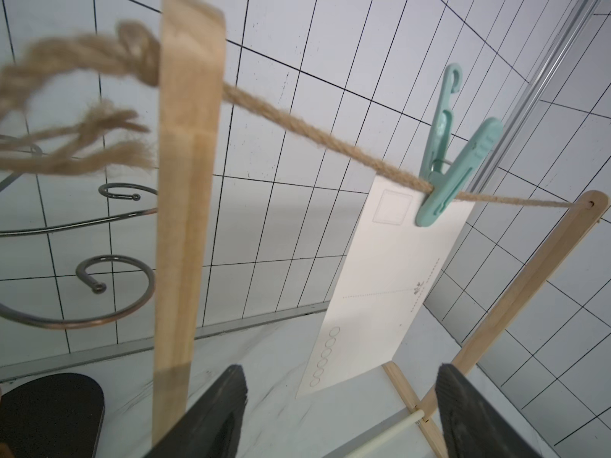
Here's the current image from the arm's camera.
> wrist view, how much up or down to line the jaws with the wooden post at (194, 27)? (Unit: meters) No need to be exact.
0.10 metres up in the tool frame.
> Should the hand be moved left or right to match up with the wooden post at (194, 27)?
Left, no doubt.
